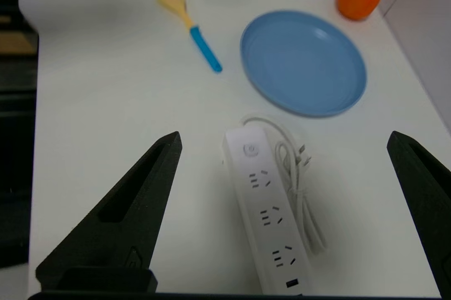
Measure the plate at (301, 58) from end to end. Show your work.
Actual span ≈ 20.1 cm
Endpoints: (243, 32), (361, 95)
Apparent span = √((361 − 243)² + (95 − 32)²) = 134 px
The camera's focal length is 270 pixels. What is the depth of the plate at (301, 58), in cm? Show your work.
Depth = focal length × actual span / apparent span = 270 × 20.1 / 134 = 40.5 cm
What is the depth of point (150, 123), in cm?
33.0
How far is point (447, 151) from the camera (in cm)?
43.7
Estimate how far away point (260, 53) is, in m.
0.412
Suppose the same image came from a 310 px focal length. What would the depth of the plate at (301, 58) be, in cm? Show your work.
Depth = focal length × actual span / apparent span = 310 × 20.1 / 134 = 46.5 cm
